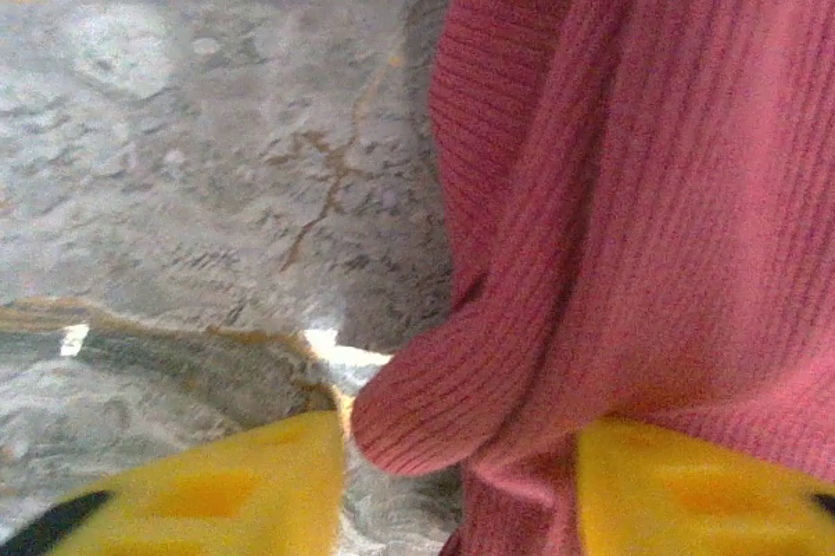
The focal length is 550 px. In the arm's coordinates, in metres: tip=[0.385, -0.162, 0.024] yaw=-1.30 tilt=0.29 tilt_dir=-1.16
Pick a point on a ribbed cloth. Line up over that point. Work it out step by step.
Ribbed cloth: pixel (660, 86)
Spot straight below the gripper: (458, 441)
Error right in the image ≈ 0.020 m
Error up in the image ≈ 0.060 m
Image right, in the arm's axes = (cos(yaw), sin(yaw)) = (cos(-1.30), sin(-1.30)) = (0.267, -0.964)
Image up, in the arm's axes = (-sin(yaw), cos(yaw)) = (0.964, 0.267)
Move = error right × image right + error up × image up = 0.020 × (0.267, -0.964) + 0.060 × (0.964, 0.267) = (0.063, -0.003) m
New position = tip + move = (0.385, -0.162) + (0.063, -0.003) = (0.448, -0.165) m
Length of the move = √(0.063² + (-0.003)²) = 0.063 m
Lined up before the move (within 0.02 m)? 0.063 ≥ 0.02, so no
